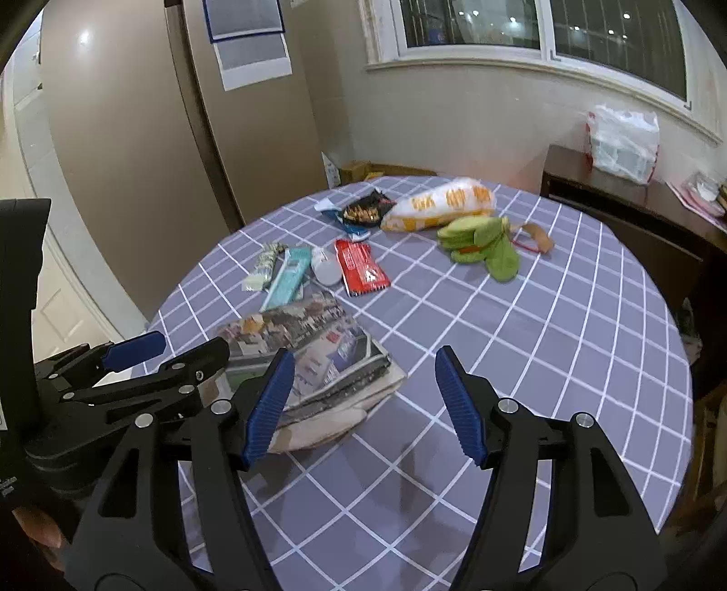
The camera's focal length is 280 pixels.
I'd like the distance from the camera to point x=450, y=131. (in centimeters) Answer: 103.8 centimeters
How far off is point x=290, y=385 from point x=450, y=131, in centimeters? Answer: 121.8 centimeters
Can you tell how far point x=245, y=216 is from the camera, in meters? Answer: 0.874 meters
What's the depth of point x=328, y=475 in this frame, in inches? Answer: 5.1 inches
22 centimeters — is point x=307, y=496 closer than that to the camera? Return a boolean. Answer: true
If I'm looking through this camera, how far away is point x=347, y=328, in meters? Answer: 0.191 meters
